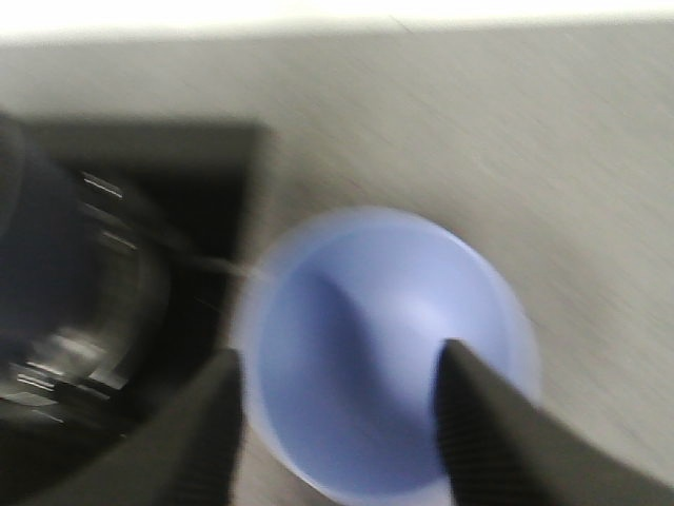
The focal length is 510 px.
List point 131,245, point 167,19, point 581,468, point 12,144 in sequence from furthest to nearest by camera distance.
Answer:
point 167,19
point 131,245
point 12,144
point 581,468

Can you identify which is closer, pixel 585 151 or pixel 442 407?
pixel 442 407

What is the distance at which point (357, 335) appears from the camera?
0.33 m

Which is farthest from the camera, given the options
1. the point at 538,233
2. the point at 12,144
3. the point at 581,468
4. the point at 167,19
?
the point at 167,19

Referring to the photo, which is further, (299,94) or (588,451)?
(299,94)

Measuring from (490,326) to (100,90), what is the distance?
1.424ft

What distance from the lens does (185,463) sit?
7.3 cm

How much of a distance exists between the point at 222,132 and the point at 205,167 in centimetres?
3.7

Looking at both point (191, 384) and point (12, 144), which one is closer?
point (191, 384)

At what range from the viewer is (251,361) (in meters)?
0.28

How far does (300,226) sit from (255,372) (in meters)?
0.15

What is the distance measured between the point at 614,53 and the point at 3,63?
59.7cm

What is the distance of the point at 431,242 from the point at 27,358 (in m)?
0.25

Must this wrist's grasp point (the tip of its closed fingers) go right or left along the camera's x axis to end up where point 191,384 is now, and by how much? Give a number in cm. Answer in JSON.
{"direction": "left", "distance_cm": 2.8}

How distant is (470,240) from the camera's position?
14.39 inches

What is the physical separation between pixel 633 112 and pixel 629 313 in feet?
0.52

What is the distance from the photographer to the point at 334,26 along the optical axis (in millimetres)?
481

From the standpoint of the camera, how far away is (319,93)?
0.46 metres

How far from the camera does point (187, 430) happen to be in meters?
0.08

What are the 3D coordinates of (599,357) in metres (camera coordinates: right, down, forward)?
(0.157, 0.070, 0.315)

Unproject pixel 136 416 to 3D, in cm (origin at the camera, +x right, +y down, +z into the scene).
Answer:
(-14.0, 11.9, 35.4)

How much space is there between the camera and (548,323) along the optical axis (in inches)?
13.02

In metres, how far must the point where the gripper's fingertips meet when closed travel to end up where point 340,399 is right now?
0.21

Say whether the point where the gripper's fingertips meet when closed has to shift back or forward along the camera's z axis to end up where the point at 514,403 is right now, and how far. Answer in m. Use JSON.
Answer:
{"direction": "back", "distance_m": 0.032}

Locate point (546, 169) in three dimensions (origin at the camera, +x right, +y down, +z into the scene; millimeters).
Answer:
(150, -53, 380)

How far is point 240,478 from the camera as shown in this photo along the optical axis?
324 millimetres

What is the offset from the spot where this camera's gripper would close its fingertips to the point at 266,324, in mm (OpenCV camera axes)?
(-43, 15, 175)
